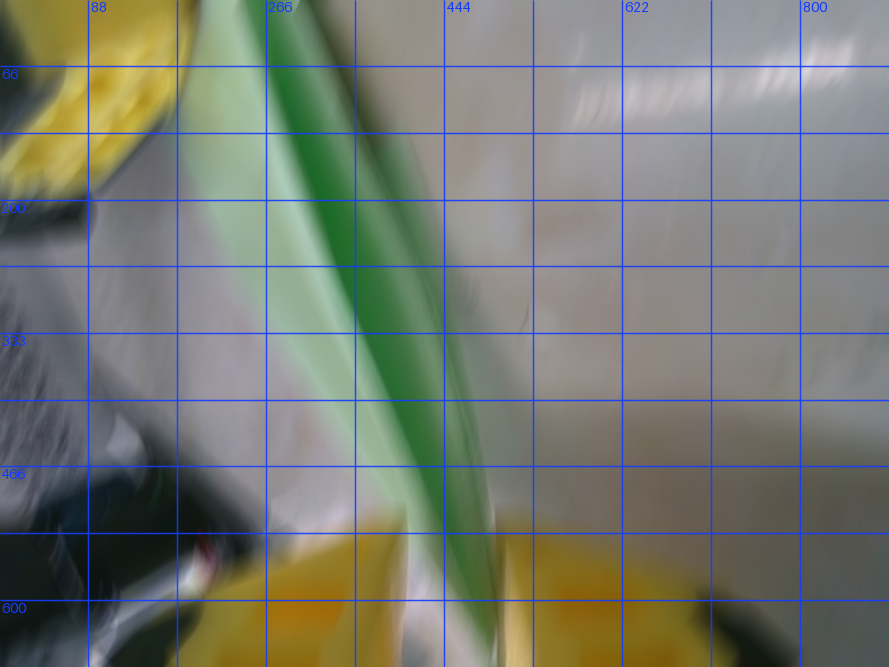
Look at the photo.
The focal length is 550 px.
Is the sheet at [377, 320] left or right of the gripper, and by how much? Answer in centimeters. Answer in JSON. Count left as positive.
{"left_cm": 1.3}
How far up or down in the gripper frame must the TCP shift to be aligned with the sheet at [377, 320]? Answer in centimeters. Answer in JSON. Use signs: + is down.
{"down_cm": -3.1}
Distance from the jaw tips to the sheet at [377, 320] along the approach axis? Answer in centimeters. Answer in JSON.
{"estimate_cm": 2.6}
